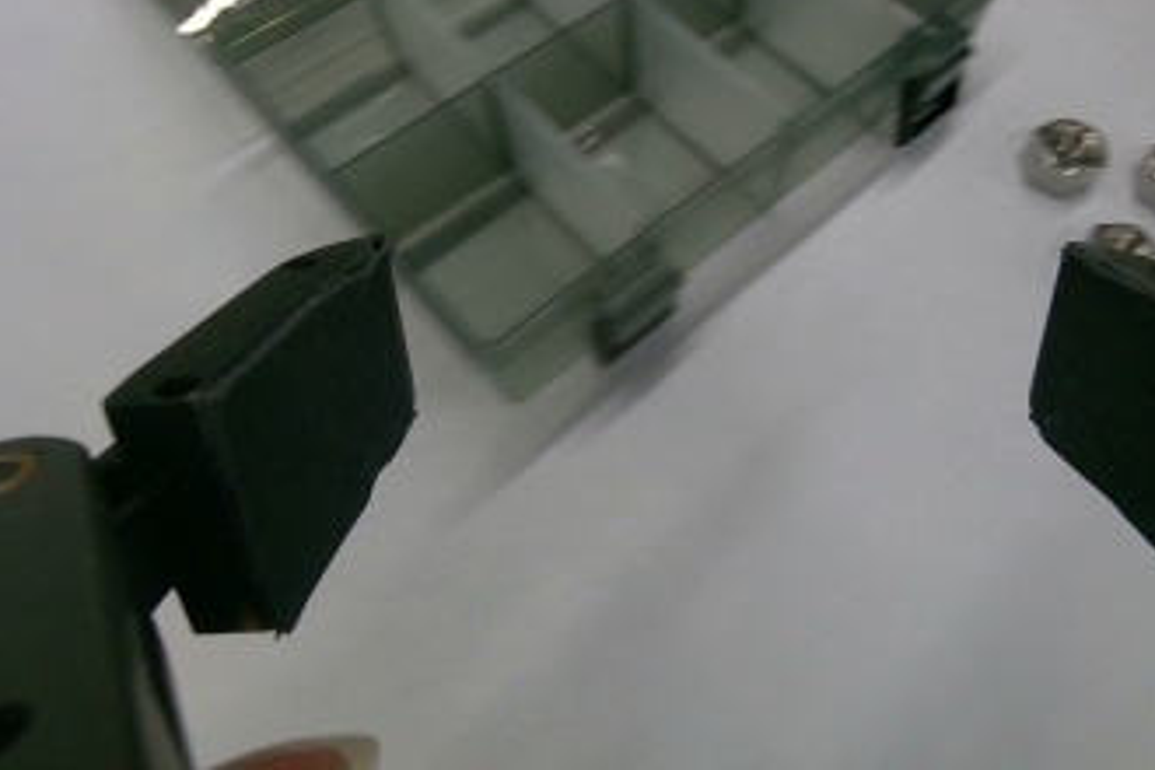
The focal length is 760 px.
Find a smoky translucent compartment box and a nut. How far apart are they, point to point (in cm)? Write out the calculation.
Smoky translucent compartment box: at (558, 96), depth ≈ 22.3 cm
Nut: at (1069, 155), depth ≈ 22.8 cm
Offset across the image ≈ 15.4 cm
Depth offset = 22.8 - 22.3 = 0.5 cm
Distance = sqrt(offset across the image^2 + depth offset^2) = sqrt(15.4^2 + 0.5^2) = 15.4 cm
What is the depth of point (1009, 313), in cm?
21.8
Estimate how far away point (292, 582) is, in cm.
7.4
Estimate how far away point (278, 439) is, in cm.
7.1
